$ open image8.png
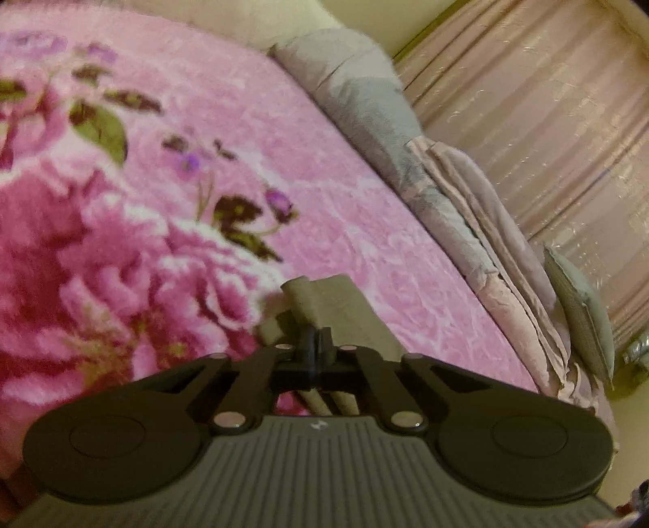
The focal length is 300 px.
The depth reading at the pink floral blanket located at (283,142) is 39.0 centimetres.
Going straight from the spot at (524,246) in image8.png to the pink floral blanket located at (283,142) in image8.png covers 62.8 centimetres.
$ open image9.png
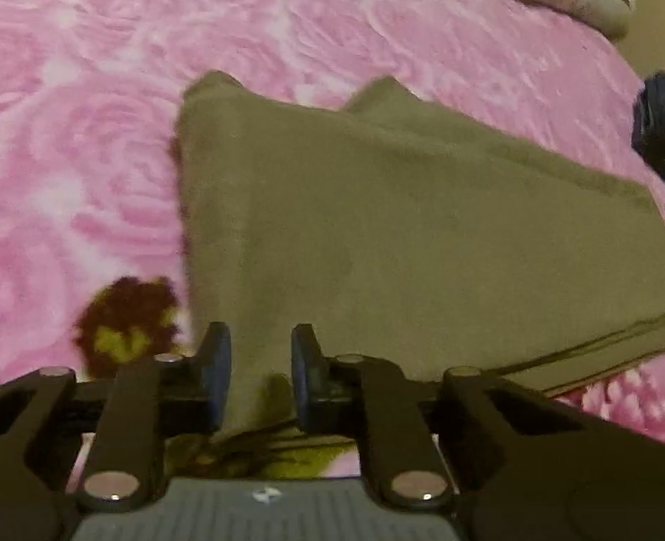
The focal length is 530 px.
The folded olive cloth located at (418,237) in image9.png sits 26.4 centimetres from the camera.
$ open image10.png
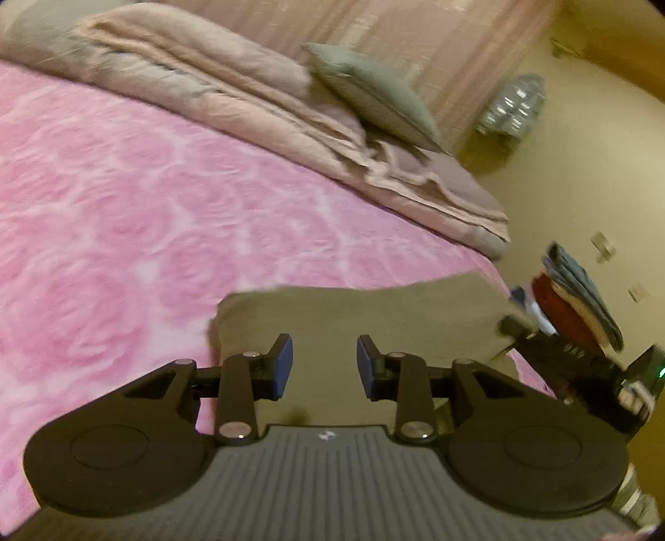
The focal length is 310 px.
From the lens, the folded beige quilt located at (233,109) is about 54.9 centimetres away.
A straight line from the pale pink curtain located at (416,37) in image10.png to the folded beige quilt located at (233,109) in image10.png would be 160.6 centimetres long.
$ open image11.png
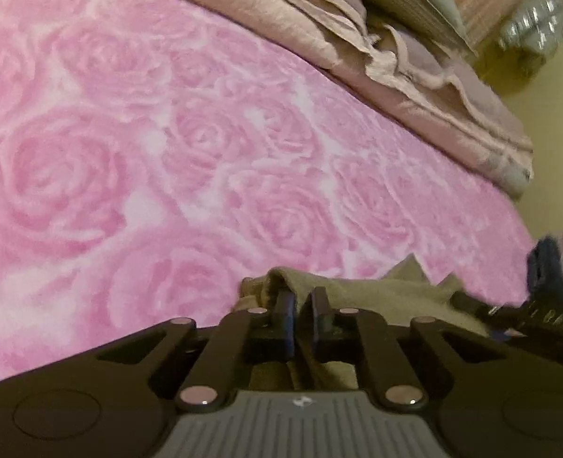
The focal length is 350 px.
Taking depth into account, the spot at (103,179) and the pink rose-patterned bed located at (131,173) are 2.0 centimetres apart.
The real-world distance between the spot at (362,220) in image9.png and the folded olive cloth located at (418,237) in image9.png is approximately 3.2 centimetres.
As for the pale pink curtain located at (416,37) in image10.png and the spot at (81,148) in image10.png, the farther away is the pale pink curtain located at (416,37) in image10.png.
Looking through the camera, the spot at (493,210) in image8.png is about 62.8 centimetres away.
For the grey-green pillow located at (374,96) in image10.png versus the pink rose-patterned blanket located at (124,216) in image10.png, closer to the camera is the pink rose-patterned blanket.
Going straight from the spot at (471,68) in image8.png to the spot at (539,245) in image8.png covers 115.6 centimetres.
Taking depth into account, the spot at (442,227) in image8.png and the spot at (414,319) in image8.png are 37.0 centimetres apart.
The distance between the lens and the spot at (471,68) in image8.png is 139.8 centimetres.
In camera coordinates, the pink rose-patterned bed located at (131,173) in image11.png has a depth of 19.9 centimetres.
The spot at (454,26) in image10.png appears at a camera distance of 141.9 centimetres.
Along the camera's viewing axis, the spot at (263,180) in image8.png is 28.4 centimetres out.
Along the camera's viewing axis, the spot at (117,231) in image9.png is 21.2 centimetres out.
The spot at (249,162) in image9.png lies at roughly 23.3 centimetres from the camera.
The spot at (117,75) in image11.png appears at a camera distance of 24.8 centimetres.
